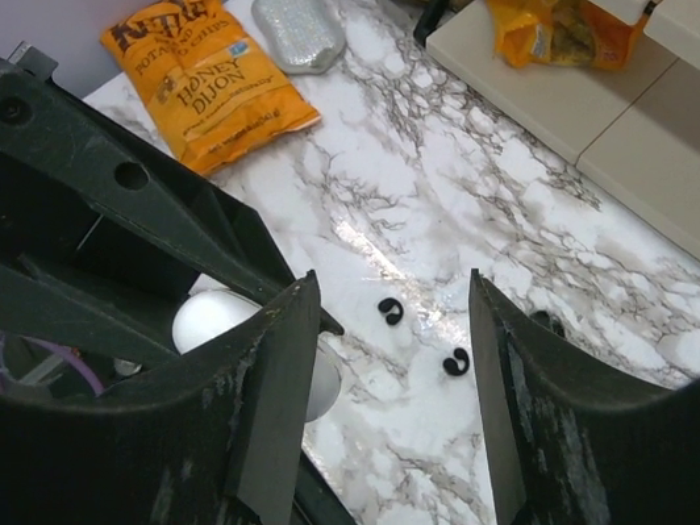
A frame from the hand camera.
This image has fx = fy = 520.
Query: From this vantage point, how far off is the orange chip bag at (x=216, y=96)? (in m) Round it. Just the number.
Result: 0.59
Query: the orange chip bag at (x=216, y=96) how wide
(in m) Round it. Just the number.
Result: 0.15
